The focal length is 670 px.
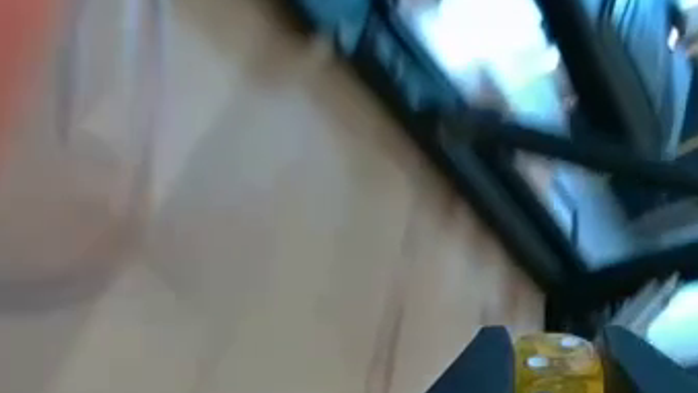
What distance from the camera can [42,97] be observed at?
0.292m

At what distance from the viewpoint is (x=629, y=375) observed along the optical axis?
7.9 cm

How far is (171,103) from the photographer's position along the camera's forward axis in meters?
0.341

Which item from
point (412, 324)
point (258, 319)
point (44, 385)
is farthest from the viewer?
point (412, 324)

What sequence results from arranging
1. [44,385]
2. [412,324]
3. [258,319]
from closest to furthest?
[44,385]
[258,319]
[412,324]

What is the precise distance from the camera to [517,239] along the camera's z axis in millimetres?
551

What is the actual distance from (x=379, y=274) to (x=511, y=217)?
0.172 metres

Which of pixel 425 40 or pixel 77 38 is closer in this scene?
pixel 77 38

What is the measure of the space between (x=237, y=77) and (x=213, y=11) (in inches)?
1.45

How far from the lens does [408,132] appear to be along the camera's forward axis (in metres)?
0.500

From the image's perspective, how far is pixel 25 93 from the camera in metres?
0.287

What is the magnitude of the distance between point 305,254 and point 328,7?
0.165 metres

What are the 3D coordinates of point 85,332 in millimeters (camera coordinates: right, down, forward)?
(-96, 51, 267)

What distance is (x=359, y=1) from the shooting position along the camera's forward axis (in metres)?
0.457

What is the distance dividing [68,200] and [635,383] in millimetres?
251

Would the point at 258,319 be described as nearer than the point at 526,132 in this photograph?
Yes

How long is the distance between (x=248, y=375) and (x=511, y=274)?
1.012 ft

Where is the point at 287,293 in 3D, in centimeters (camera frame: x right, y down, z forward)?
(-3.0, 5.0, 35.3)

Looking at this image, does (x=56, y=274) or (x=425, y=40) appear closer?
(x=56, y=274)

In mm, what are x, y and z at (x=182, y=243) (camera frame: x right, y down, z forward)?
(-72, 22, 316)

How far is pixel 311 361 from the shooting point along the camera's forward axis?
34.8cm

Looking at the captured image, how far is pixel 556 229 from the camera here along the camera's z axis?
1.808ft

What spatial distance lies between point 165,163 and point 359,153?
0.149 m
